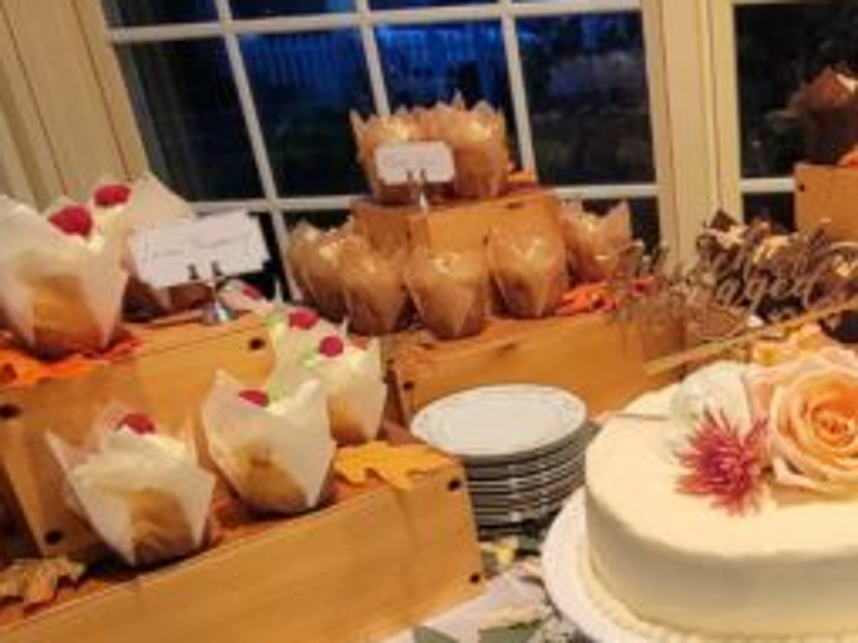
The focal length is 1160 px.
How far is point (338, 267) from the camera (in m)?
1.050
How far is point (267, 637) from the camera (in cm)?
80.1
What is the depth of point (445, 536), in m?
0.860
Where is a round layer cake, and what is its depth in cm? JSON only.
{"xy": [789, 543], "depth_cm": 60.0}
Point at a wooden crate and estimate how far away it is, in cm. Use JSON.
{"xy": [186, 634], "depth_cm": 76.8}
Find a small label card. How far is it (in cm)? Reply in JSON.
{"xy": [200, 250], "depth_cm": 78.2}
